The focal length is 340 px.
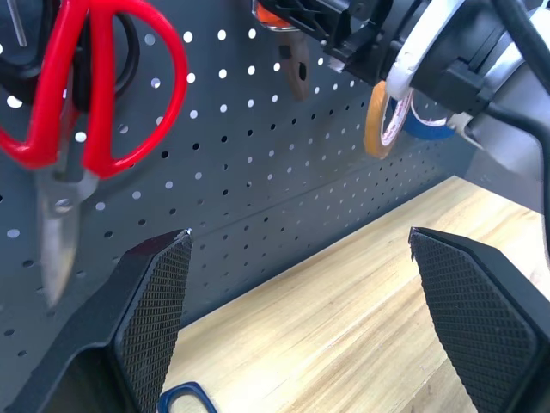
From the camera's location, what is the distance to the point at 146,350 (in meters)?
0.069

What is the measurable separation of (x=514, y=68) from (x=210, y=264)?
277mm

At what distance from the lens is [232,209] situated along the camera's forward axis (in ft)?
0.990

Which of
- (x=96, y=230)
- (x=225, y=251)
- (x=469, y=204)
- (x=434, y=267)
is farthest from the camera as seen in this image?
(x=469, y=204)

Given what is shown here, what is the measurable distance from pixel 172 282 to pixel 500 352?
73mm

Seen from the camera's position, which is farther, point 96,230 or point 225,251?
point 225,251

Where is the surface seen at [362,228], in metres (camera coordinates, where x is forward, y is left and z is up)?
(0.478, -0.122, -0.029)

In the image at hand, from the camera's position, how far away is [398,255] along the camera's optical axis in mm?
441

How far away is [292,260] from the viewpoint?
422mm

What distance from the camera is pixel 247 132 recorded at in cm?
26.0

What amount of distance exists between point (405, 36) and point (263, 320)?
0.289 m

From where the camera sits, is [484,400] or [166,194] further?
[166,194]

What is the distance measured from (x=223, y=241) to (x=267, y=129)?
115mm

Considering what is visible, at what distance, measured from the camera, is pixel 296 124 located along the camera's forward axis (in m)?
0.290

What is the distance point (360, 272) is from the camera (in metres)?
0.412

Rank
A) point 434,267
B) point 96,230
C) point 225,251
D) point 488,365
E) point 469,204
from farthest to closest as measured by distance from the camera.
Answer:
point 469,204, point 225,251, point 96,230, point 434,267, point 488,365

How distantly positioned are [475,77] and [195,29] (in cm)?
14.8

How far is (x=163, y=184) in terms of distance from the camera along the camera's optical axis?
237mm

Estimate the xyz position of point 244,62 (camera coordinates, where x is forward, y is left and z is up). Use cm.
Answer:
(22.5, 2.1, 9.7)

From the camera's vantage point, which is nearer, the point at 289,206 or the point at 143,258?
the point at 143,258

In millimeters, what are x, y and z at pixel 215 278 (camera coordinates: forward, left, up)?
(345, 61, -72)

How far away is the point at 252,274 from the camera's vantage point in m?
0.384

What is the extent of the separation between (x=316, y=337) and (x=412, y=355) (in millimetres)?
96
